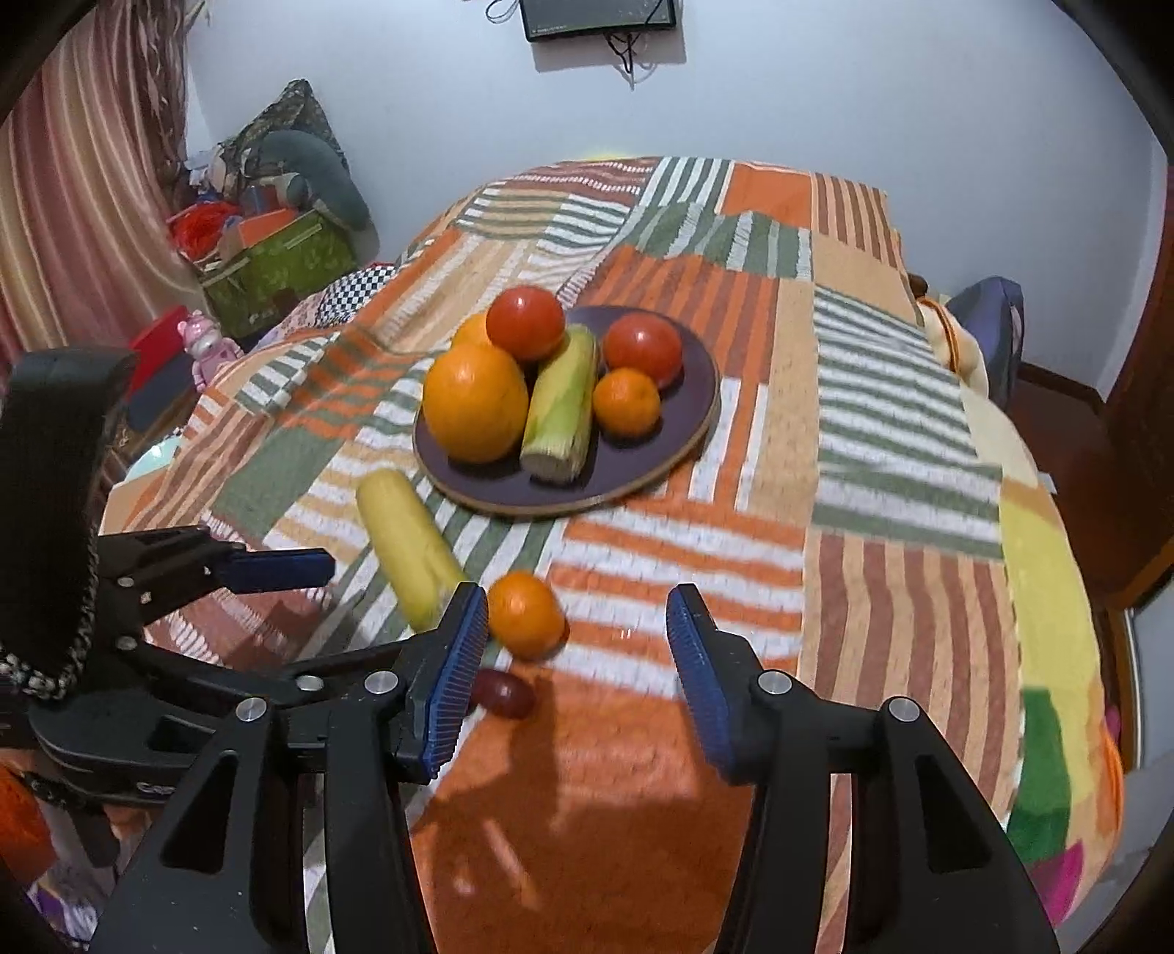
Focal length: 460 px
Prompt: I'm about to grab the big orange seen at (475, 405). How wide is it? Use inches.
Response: 2.3 in.

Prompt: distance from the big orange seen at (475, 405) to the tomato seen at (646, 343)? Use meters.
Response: 0.104 m.

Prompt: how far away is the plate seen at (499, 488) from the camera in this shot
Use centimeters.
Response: 24.1 cm.

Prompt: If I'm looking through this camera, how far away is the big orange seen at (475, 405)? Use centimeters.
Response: 22.4 cm.

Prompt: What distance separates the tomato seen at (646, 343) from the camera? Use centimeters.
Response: 25.0 cm.

